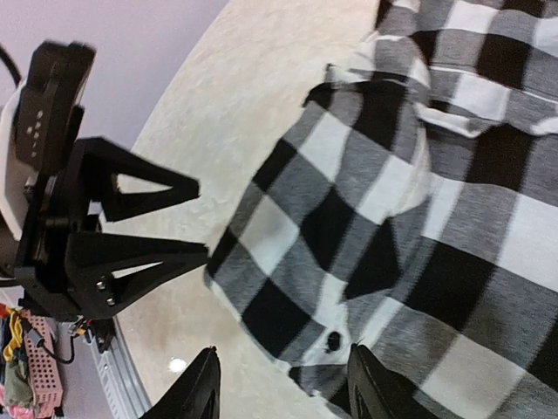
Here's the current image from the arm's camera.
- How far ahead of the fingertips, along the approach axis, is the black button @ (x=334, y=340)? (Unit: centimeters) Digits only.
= 5.6
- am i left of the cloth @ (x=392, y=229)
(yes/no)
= Yes.
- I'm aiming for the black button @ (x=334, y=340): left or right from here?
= right
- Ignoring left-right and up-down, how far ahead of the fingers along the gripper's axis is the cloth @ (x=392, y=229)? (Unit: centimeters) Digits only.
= 7.1
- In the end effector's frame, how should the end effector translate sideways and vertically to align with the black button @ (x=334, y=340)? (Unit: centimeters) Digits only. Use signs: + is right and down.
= [3.2, 5.6]
